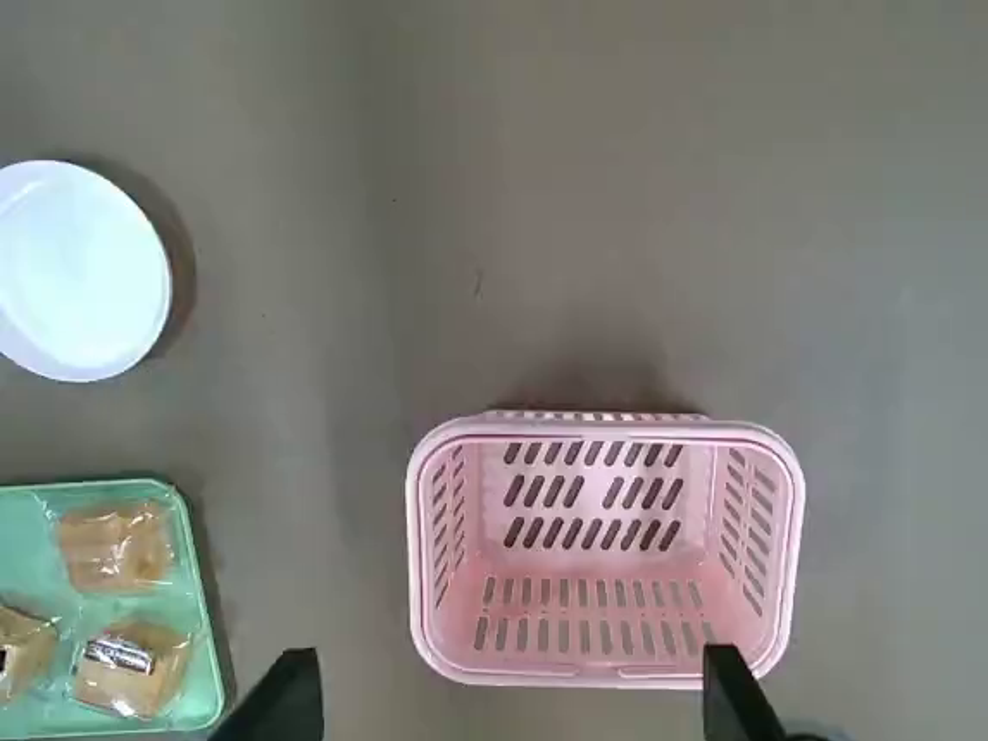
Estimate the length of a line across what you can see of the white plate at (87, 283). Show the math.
Actual size ≈ 18.1 cm
Opposite edges: (85, 169), (85, 381)
Size in the image = 381 - 169 = 212 px
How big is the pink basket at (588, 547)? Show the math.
Actual size ≈ 27.5 cm
Opposite edges: (409, 546), (797, 554)
Size in the image = √((797 - 409)² + (554 - 546)²) = 388 px
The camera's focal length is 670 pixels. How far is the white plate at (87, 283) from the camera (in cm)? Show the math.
Depth = focal length · actual size / size in the image = 670 · 18.1 / 212 = 57.2 cm
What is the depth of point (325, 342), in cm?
59.2
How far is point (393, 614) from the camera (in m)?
0.650
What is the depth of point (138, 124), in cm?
55.3
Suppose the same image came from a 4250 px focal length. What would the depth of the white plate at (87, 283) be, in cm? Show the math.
Depth = focal length · actual size / size in the image = 4250 · 18.1 / 212 = 362.9 cm
